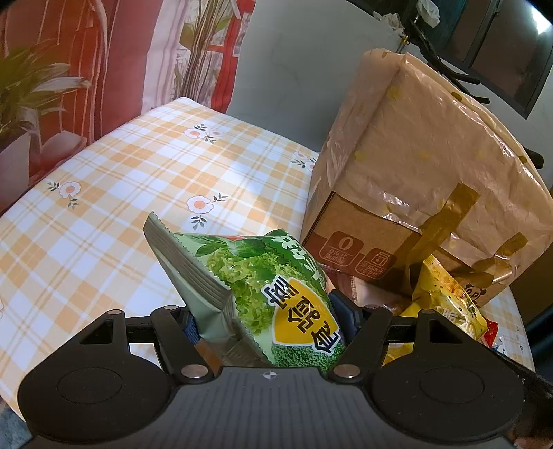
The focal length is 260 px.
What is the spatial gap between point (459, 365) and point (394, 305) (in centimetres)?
25.0

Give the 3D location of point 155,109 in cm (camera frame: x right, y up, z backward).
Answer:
(-22.9, 24.6, -43.5)

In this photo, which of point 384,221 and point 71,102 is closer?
point 384,221

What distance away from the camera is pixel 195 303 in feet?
0.35

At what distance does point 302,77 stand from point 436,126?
121.1 cm

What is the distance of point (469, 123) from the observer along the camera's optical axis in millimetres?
144

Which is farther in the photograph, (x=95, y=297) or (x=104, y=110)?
(x=104, y=110)

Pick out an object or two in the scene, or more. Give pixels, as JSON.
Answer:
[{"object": "green snack bag", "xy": [263, 287]}]

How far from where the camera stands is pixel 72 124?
283 millimetres

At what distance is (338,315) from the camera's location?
4.67 inches

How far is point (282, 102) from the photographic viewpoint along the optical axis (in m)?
1.21

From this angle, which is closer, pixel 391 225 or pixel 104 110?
pixel 391 225

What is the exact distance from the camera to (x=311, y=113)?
135.7cm

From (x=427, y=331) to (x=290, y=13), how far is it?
4.108 ft

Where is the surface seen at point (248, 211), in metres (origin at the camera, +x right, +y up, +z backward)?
(-0.027, 0.026, -0.311)

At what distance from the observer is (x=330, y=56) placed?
1.11 m

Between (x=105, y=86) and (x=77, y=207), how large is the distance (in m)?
0.23

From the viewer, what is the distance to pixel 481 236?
0.20 meters
